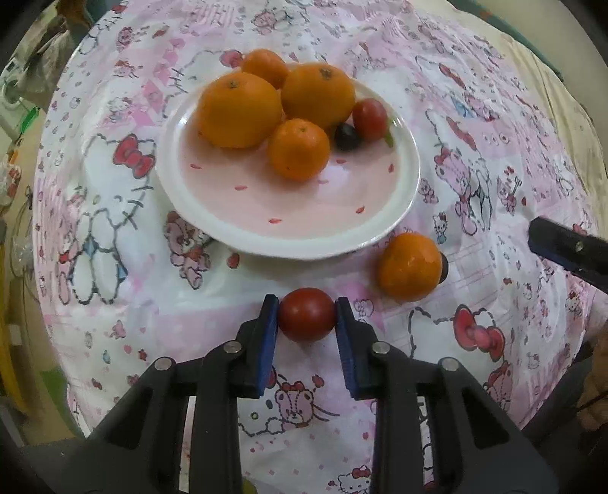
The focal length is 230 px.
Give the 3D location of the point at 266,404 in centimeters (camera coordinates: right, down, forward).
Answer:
(-2.2, 9.4, 11.1)

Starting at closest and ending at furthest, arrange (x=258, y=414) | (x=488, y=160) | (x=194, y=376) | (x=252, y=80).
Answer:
(x=194, y=376), (x=258, y=414), (x=252, y=80), (x=488, y=160)

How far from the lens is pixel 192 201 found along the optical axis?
0.127 metres

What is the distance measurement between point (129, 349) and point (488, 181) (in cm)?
34.2

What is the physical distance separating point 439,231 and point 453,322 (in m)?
0.071

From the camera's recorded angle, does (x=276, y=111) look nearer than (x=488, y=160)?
Yes

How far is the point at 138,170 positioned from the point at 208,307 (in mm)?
115

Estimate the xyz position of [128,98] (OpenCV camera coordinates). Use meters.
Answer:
(-0.170, -0.139, 0.143)

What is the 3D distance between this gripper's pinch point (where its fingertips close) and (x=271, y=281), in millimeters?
25

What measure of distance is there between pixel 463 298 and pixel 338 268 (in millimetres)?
105

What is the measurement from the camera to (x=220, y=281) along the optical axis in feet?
0.438

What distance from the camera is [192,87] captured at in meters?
0.171

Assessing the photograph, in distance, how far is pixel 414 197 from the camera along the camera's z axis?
0.146 m

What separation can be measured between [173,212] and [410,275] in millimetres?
151

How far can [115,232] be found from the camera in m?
0.116

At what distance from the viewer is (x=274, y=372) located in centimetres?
12.2

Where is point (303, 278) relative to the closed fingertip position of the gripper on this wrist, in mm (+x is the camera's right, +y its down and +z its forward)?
(-1, -14, 11)

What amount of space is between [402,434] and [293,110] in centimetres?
19.1

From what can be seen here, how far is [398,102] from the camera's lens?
0.205 m

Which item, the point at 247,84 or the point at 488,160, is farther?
the point at 488,160

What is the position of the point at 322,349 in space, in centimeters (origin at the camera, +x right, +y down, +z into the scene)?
(1.0, 6.3, 13.1)

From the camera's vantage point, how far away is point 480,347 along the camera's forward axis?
126 mm

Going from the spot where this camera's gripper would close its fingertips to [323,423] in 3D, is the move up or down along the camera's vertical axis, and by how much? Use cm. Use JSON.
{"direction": "down", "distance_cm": 7.3}

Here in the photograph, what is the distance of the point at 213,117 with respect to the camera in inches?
5.11

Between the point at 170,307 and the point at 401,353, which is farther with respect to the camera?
the point at 170,307

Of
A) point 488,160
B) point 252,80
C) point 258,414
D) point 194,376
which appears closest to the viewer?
point 194,376

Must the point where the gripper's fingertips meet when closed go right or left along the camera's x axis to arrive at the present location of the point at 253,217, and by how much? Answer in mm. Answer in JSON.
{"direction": "left", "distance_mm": 33}
